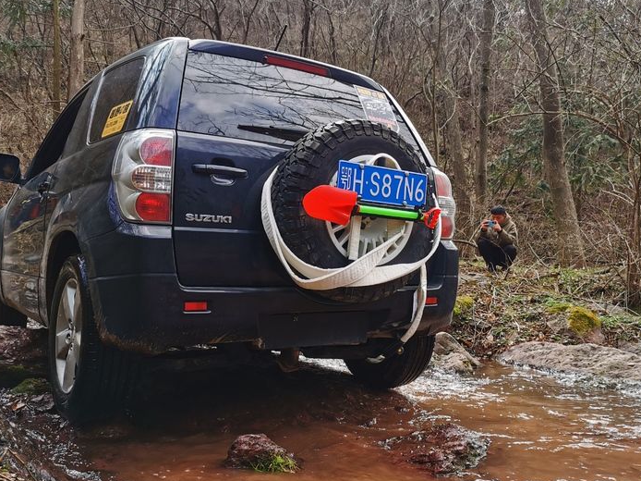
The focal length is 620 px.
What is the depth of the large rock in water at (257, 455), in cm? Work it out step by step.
Edges: (227, 451), (298, 463)
True span ≈ 32.4 cm
Span in pixels = sqrt((298 - 227)^2 + (463 - 451)^2) = 72 px
Depth = focal length * true span / span in pixels = 620 * 32.4 / 72 = 279.0 cm
